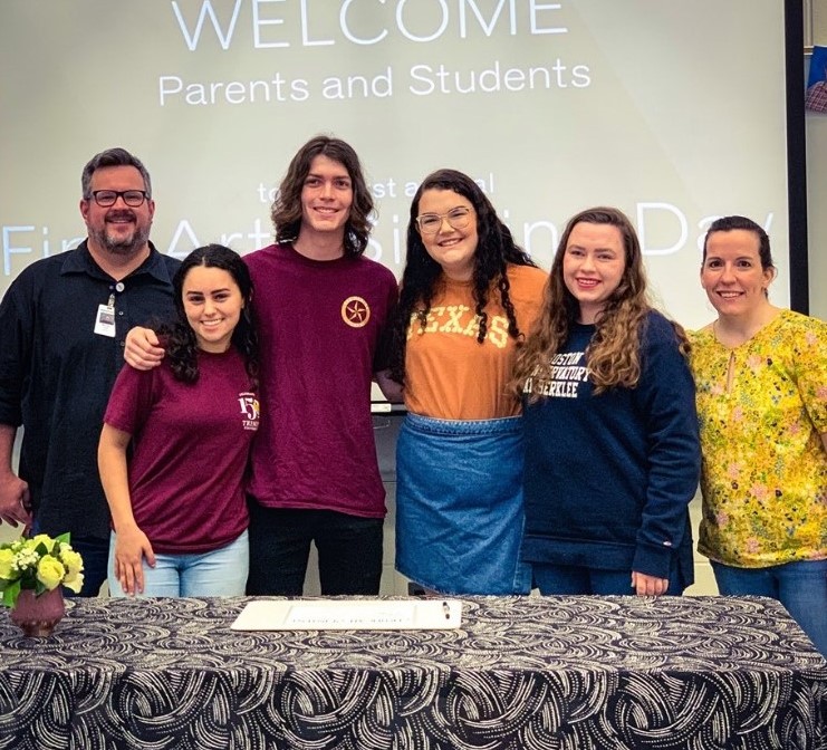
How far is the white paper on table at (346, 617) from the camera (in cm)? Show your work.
Endpoints: (237, 615), (461, 615)
True size: about 38.2 cm
Size in pixels = 461 - 237 = 224 px
Focal length: about 980 px
Distance = focal length * true size / size in pixels = 980 * 38.2 / 224 = 167.1 cm
